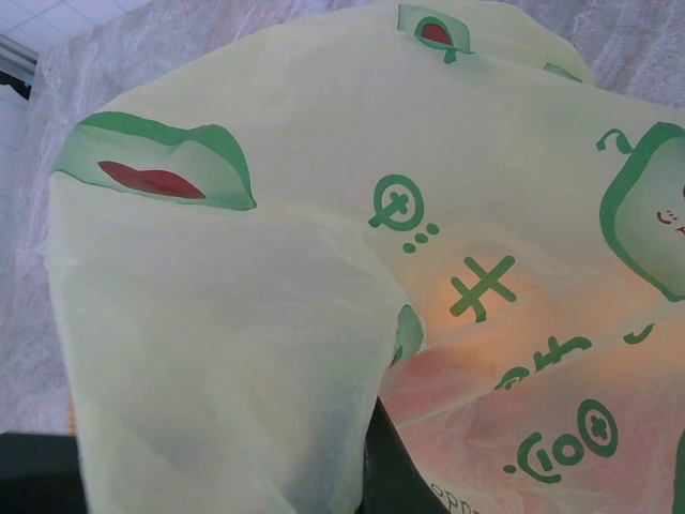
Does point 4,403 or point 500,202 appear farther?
point 4,403

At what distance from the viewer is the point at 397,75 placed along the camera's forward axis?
0.807 feet

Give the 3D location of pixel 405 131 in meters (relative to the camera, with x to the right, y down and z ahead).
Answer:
(0.034, -0.073, 0.243)

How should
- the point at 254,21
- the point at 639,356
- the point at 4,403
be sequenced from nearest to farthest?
1. the point at 639,356
2. the point at 254,21
3. the point at 4,403

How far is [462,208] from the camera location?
0.24m

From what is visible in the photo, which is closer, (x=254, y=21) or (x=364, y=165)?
(x=364, y=165)

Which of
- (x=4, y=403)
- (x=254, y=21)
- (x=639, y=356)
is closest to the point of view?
(x=639, y=356)

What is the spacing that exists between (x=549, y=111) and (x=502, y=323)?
0.423 feet

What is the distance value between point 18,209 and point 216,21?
432mm

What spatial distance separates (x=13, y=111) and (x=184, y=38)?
0.44 meters

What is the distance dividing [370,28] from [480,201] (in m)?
0.12

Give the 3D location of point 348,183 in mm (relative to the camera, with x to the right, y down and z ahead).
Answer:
(1, -41, 233)

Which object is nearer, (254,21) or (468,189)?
(468,189)

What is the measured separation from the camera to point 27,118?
67.1 cm

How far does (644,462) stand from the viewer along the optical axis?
0.22 meters

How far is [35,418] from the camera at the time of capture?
0.51m

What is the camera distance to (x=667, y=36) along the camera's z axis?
0.828 ft

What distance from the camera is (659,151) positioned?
0.24m

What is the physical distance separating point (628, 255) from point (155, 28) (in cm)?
58.3

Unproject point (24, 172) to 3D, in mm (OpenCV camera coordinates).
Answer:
(-501, -132, 644)

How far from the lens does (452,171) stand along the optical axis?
0.24 meters

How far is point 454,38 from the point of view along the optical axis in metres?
0.25

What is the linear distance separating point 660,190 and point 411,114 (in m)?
0.15
